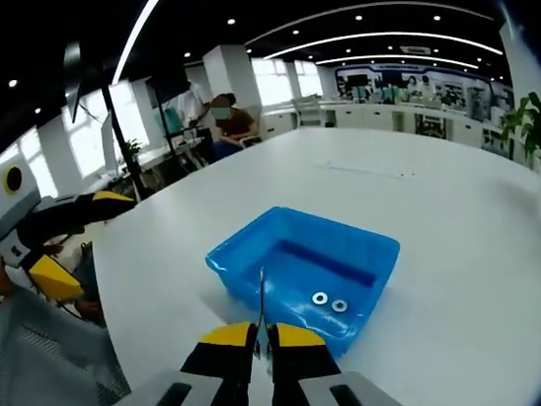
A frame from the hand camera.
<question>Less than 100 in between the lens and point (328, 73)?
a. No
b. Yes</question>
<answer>a</answer>
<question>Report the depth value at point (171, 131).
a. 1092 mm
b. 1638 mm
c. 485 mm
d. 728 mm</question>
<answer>b</answer>
